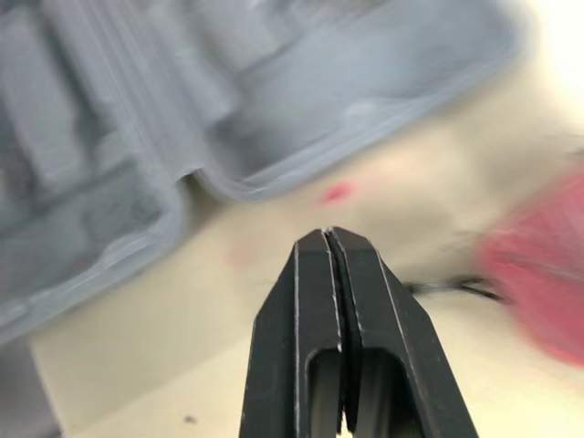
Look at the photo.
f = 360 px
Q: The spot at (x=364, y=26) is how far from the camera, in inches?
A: The spot at (x=364, y=26) sits about 5.0 inches away.
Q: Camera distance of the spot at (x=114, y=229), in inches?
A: I'd estimate 4.5 inches.
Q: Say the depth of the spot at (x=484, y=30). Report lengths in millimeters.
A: Looks like 122 millimeters.
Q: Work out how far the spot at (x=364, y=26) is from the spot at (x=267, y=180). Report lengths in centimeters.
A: 6.7 centimeters or so.
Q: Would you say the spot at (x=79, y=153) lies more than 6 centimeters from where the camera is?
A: Yes
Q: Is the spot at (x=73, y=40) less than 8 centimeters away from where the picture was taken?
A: No
